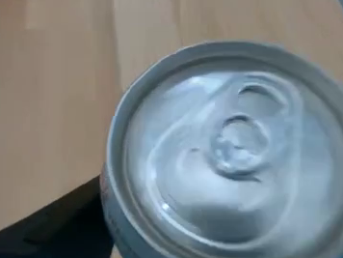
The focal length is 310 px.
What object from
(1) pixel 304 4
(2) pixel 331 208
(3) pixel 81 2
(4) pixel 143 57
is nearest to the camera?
(2) pixel 331 208

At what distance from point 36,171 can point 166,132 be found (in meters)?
0.299

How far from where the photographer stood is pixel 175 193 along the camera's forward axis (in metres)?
0.077

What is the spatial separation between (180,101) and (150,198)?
1.09 inches

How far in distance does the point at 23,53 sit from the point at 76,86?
0.092 meters

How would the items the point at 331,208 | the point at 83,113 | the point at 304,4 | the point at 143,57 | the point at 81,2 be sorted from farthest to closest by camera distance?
1. the point at 81,2
2. the point at 83,113
3. the point at 304,4
4. the point at 143,57
5. the point at 331,208

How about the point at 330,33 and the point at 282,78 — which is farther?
the point at 330,33

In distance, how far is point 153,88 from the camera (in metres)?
0.088

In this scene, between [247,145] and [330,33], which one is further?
[330,33]

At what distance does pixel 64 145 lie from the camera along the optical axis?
0.359 m

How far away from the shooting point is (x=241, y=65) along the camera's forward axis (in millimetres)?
91

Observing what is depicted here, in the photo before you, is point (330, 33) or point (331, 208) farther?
point (330, 33)

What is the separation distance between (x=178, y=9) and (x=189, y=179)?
0.685 feet

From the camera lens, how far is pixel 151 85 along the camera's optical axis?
88mm

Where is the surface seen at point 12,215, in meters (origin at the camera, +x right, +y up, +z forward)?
(-0.158, -0.086, 0.320)

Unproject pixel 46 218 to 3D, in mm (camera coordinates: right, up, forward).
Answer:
(-28, -20, 72)

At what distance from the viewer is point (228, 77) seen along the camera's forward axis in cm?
8.9

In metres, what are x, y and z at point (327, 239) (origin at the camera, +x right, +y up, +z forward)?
(0.037, -0.026, 0.071)

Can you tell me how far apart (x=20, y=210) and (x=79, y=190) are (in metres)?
0.274

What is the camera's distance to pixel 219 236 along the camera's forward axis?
0.237ft

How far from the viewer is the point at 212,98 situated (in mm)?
87

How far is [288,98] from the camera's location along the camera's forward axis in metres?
0.085

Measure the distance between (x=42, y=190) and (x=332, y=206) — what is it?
31.5 cm
